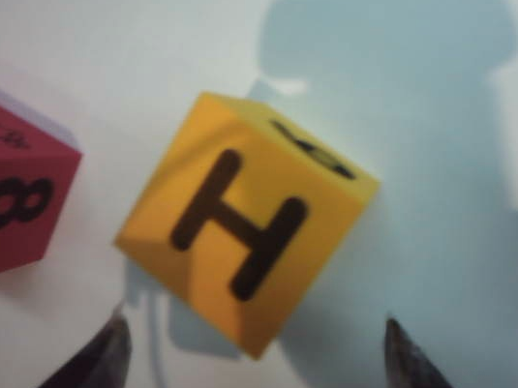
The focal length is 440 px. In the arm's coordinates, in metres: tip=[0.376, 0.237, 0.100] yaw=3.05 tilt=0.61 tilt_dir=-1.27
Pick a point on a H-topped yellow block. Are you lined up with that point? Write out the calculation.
H-topped yellow block: at (248, 240)
Spot straight below the gripper: (264, 319)
Offset right in the image: about -0.004 m
Offset up in the image: about 0.018 m
Image right, in the arm's axes = (cos(yaw), sin(yaw)) = (cos(3.05), sin(3.05)) = (-0.996, 0.091)
Image up, in the arm's axes = (-sin(yaw), cos(yaw)) = (-0.091, -0.996)
Move = offset right * image right + offset up * image up = -0.004 * (-0.996, 0.091) + 0.018 * (-0.091, -0.996) = (0.002, -0.018) m
Goal = tip + move = (0.376, 0.237) + (0.002, -0.018) = (0.378, 0.219) m
Distance to move = sqrt(0.002^2 + (-0.018)^2) = 0.018 m
Lined up (within 0.02 m)? 0.018 < 0.02, so yes
